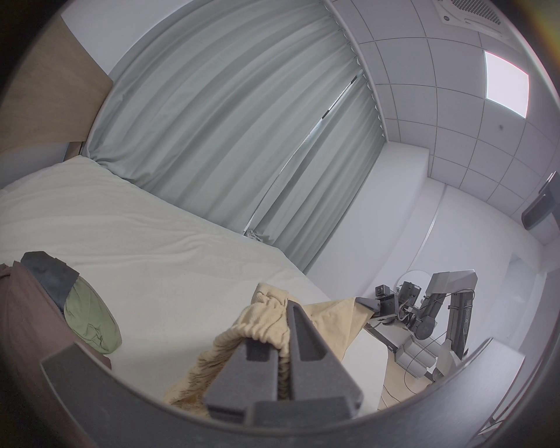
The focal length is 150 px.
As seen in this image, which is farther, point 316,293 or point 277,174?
point 277,174

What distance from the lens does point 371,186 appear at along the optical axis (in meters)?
2.138

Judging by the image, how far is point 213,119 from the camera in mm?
877

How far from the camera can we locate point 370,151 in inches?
77.90

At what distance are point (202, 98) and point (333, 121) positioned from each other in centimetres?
129.9

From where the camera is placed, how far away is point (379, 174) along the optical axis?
2.115 m

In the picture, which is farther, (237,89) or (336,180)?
(336,180)

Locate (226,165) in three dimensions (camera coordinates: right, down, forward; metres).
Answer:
(-0.398, -0.441, 1.058)

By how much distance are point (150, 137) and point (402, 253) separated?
3.278m

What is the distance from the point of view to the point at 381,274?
208.3 centimetres

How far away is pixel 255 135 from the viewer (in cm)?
106.2

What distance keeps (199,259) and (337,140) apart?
1731mm

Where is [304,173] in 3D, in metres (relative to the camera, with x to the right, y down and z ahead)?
(0.243, -0.507, 1.447)

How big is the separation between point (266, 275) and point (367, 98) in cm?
246.3

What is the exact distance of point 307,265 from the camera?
7.635ft

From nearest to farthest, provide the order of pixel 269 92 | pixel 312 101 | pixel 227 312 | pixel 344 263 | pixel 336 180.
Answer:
pixel 227 312 < pixel 269 92 < pixel 312 101 < pixel 336 180 < pixel 344 263

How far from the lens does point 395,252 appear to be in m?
2.090

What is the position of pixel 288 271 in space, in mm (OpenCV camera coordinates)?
(71, 389, 1203)

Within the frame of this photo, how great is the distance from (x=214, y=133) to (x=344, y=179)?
1635 mm

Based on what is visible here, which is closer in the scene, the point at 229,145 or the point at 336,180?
the point at 229,145

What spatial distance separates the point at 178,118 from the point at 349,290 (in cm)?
266.0

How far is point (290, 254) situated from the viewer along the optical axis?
1899 mm

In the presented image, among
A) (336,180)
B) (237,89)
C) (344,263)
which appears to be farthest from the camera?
(344,263)
